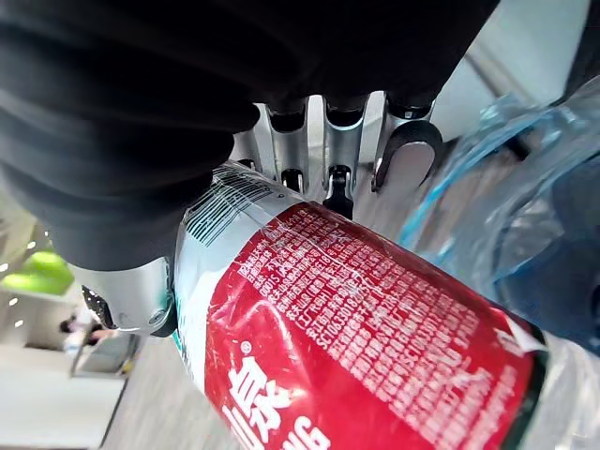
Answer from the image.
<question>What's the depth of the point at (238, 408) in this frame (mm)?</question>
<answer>Its depth is about 68 millimeters.</answer>
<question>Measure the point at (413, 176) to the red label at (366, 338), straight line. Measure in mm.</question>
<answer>Approximately 75 millimeters.</answer>
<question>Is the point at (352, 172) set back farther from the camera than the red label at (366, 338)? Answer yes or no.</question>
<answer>yes</answer>
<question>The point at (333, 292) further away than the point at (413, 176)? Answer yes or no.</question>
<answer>no</answer>
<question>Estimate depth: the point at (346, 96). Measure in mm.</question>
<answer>Roughly 72 millimeters.</answer>
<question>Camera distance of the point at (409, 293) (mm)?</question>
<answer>The depth is 65 millimeters.</answer>
